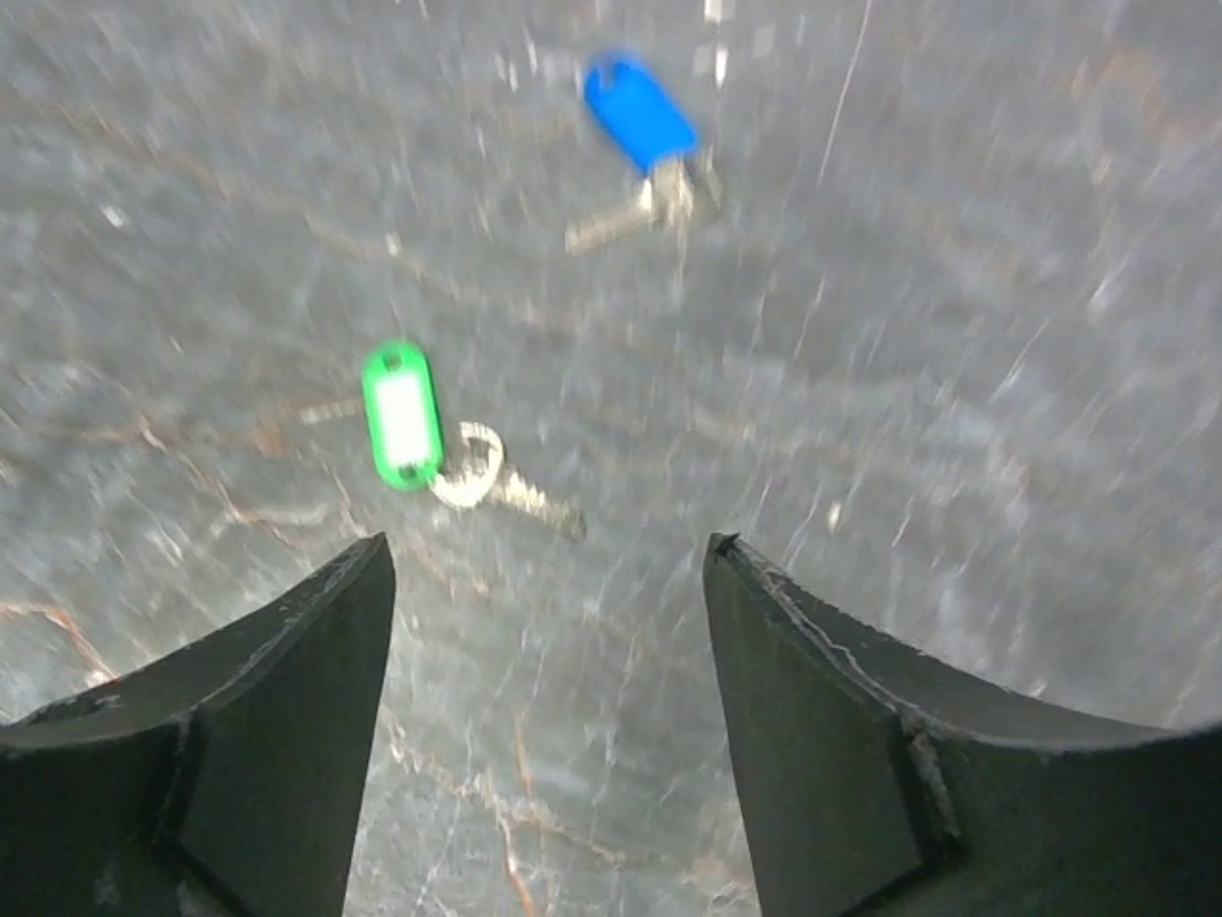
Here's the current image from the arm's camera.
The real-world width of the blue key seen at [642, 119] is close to 0.9 in.
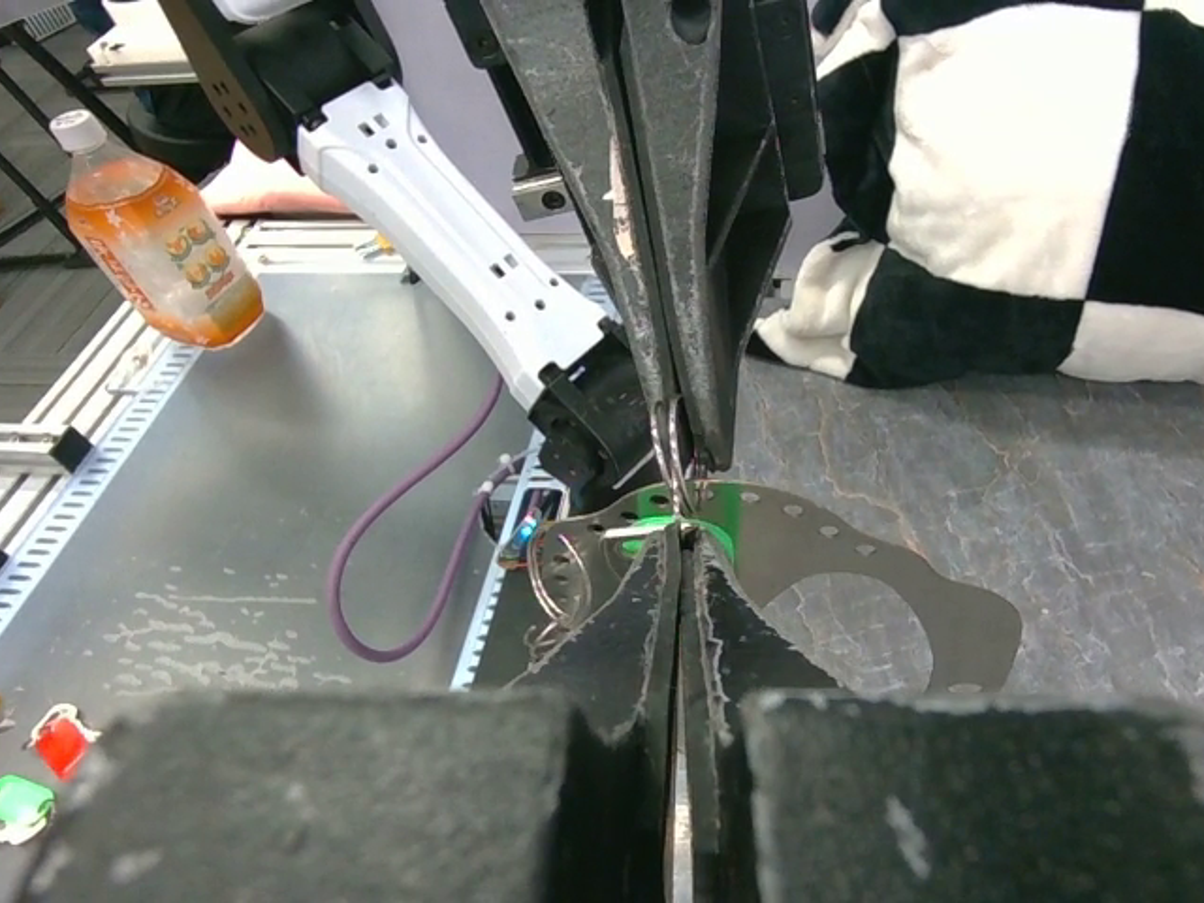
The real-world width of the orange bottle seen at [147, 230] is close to 4.0 in.
